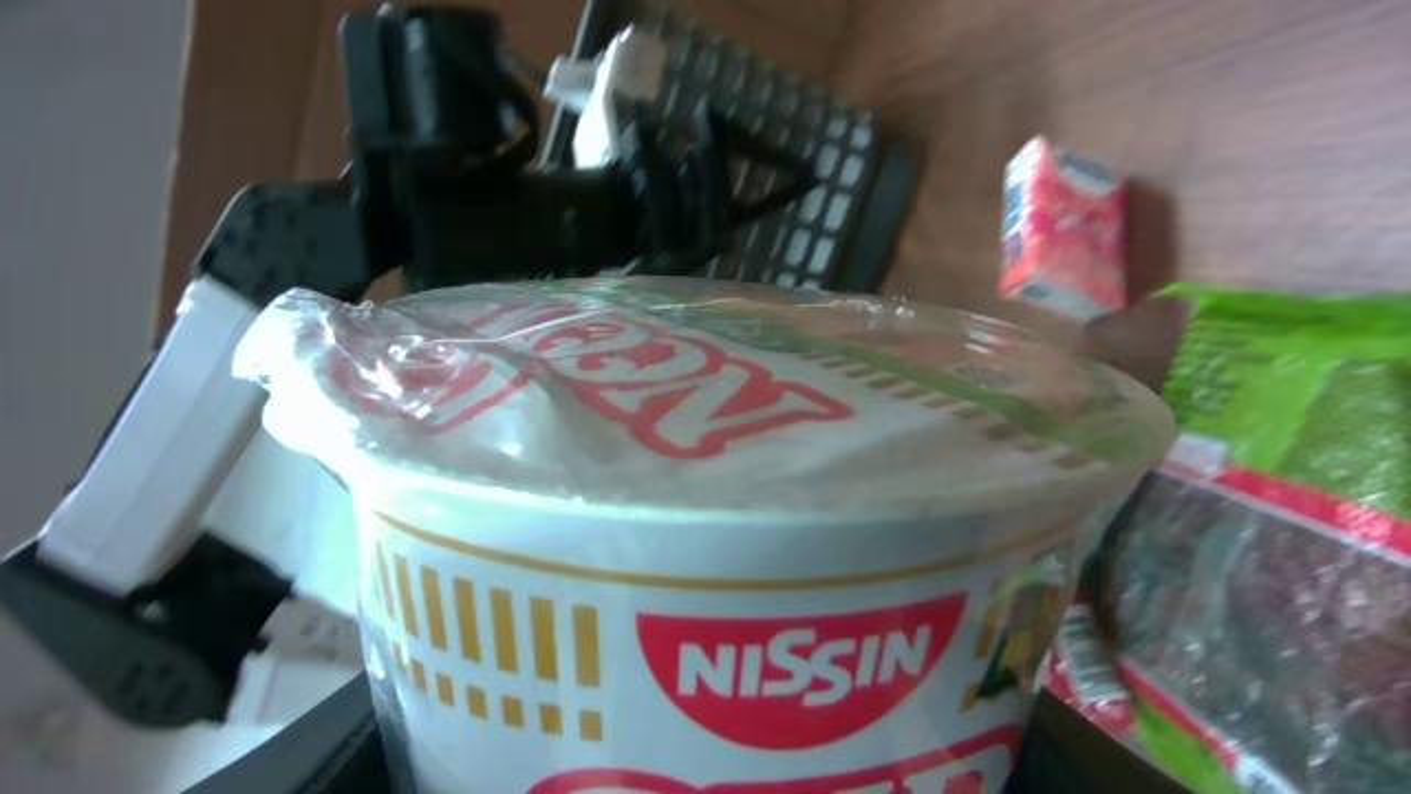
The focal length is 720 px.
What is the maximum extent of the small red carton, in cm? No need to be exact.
Roughly 8 cm.

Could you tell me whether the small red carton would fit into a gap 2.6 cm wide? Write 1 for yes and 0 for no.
0

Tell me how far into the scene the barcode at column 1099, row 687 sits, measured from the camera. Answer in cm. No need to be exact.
Roughly 24 cm.

